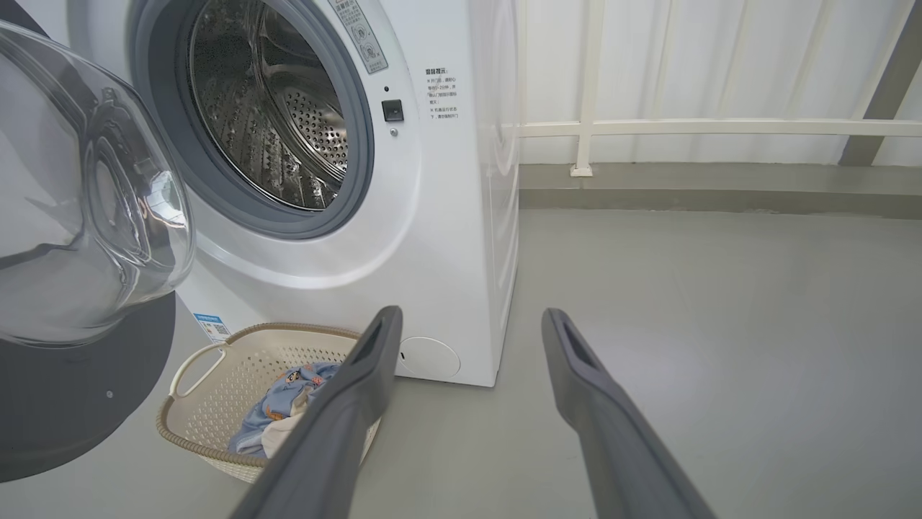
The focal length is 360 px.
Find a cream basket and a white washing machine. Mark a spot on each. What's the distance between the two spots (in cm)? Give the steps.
Cream basket: at (199, 417), depth ≈ 51.0 cm
White washing machine: at (392, 83), depth ≈ 35.8 cm
Gap in the image plane ≈ 50.9 cm
Depth gap = 51.0 - 35.8 = 15.2 cm
Straight-line distance = √(gap in the image plane² + depth gap²) = √(50.9² + 15.2²) = 53.1 cm
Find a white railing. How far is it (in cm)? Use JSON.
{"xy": [580, 128], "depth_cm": 108.6}
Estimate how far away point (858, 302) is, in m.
0.66
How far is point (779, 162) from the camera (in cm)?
110.0
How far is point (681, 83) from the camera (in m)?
1.01
